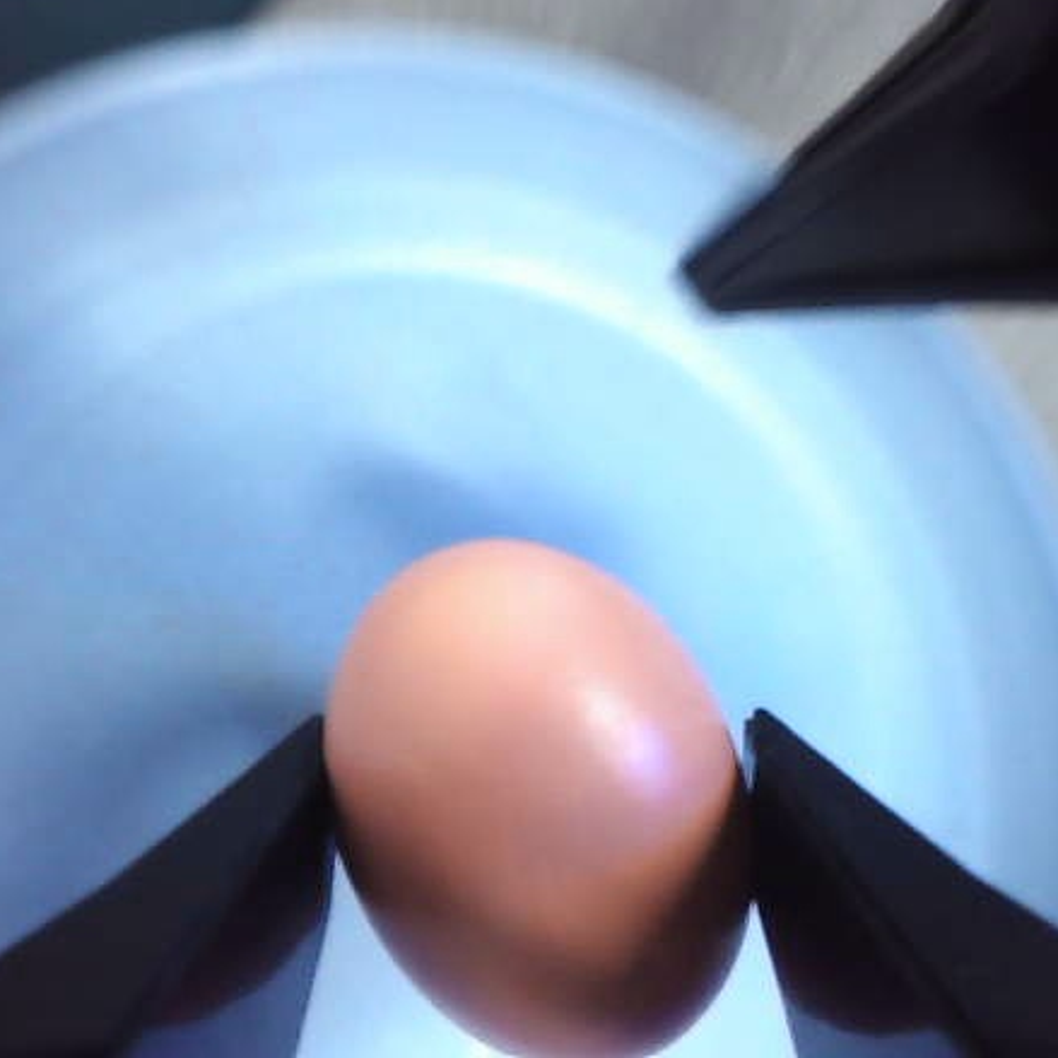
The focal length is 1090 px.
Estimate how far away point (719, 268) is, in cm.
17.2
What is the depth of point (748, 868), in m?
0.114
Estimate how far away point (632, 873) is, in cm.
9.9
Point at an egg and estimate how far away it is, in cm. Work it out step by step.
Pixel: (541, 794)
Endpoints: (339, 802), (734, 795)
Size in pixels = √((734 − 339)² + (802 − 795)²) = 395 px
Actual size ≈ 3.9 cm
Distance = focal length × actual size / size in pixels = 1090 × 3.9 / 395 = 10.8 cm
